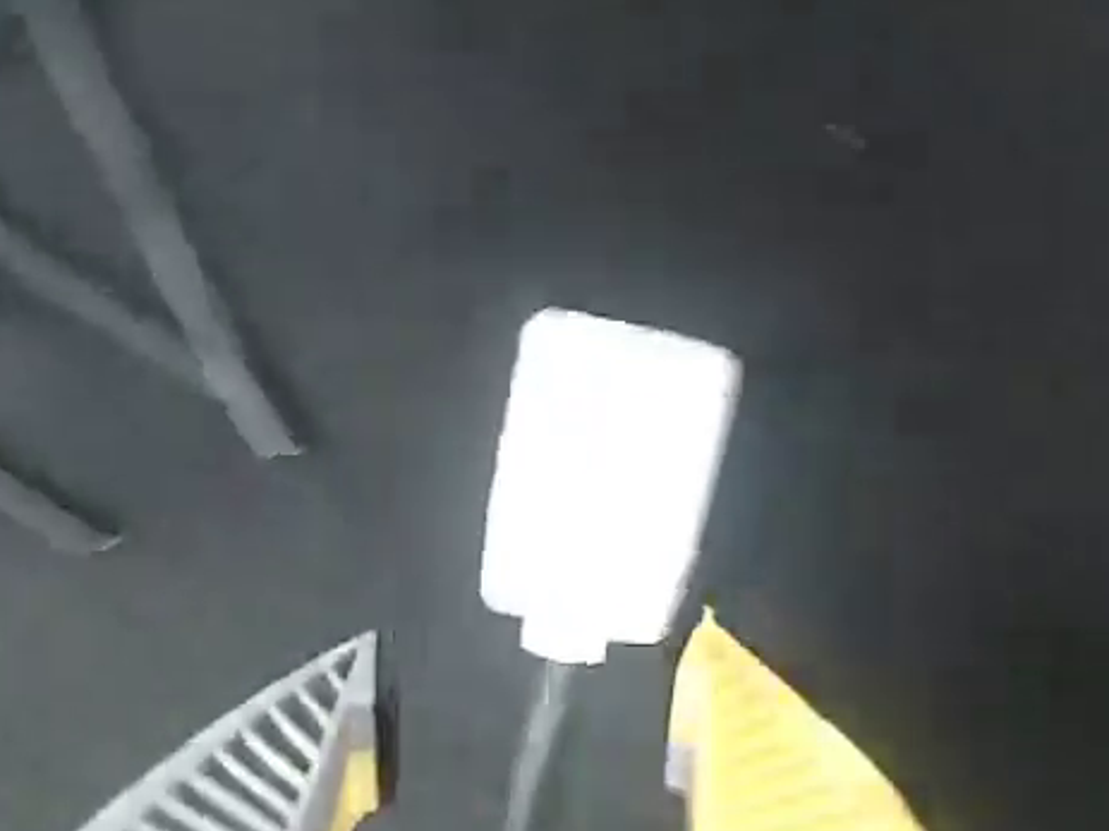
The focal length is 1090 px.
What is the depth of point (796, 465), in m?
0.187
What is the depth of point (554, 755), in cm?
20.0
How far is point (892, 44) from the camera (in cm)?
17.5
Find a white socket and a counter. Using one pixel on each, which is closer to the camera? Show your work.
White socket: pixel (611, 470), depth ~ 15.6 cm
Counter: pixel (1000, 226), depth ~ 17.6 cm
Depths: 15.6 < 17.6
Answer: white socket
